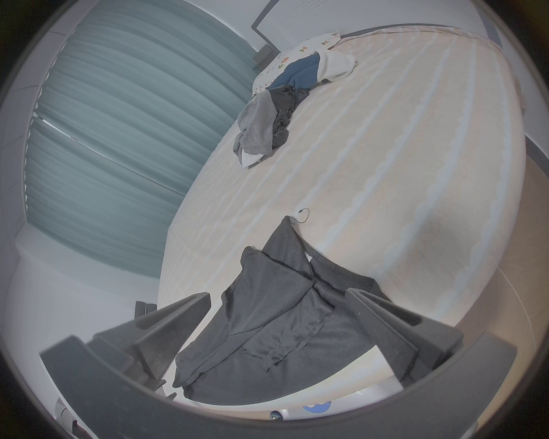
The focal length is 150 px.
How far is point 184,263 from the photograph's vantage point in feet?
1.897

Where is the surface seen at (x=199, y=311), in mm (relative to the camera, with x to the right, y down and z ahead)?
(-44, 54, 74)

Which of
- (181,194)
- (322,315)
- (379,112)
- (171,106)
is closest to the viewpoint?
(322,315)

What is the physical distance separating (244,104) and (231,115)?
0.174 metres

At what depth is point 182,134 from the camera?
1.189m

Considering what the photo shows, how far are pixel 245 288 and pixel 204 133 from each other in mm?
1564

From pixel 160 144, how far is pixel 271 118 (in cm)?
143.5

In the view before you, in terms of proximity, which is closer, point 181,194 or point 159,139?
point 159,139

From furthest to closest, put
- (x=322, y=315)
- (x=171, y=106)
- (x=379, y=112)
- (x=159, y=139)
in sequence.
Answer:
(x=159, y=139) > (x=171, y=106) > (x=379, y=112) > (x=322, y=315)

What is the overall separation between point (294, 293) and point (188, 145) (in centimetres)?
164.3

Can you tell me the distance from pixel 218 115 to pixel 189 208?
1.009 m

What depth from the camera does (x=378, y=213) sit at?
15.8 cm

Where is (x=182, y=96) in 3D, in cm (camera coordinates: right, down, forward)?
(-84.9, -113.9, 97.6)

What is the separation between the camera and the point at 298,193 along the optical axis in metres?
0.266

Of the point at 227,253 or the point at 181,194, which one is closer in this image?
the point at 227,253

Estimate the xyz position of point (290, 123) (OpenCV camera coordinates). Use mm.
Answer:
(50, -287, 393)

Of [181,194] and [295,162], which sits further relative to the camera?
[181,194]

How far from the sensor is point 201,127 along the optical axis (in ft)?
4.037

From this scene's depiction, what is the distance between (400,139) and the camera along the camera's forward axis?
0.523 feet

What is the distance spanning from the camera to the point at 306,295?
0.576 feet

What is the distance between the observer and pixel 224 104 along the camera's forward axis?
1.188 meters

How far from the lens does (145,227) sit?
1.525 metres

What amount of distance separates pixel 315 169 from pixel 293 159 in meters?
0.078
